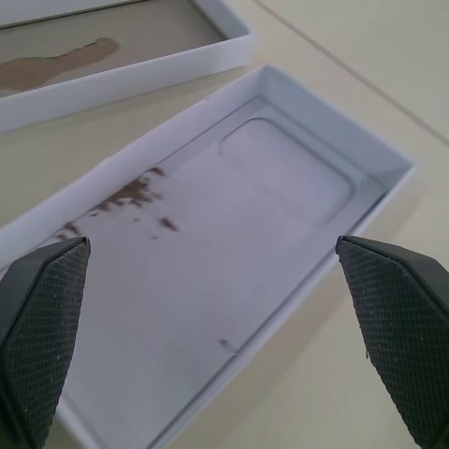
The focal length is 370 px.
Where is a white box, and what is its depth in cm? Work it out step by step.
Pixel: (215, 240)
Edges: (130, 145), (270, 336)
Size in pixels = √((270 - 130)² + (336 - 145)²) = 237 px
Real size ≈ 10.8 cm
Distance from the camera = focal length · real size / size in pixels = 370 · 10.8 / 237 = 16.9 cm
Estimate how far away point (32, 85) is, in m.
0.226
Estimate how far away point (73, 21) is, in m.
0.262
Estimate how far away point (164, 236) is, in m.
0.179
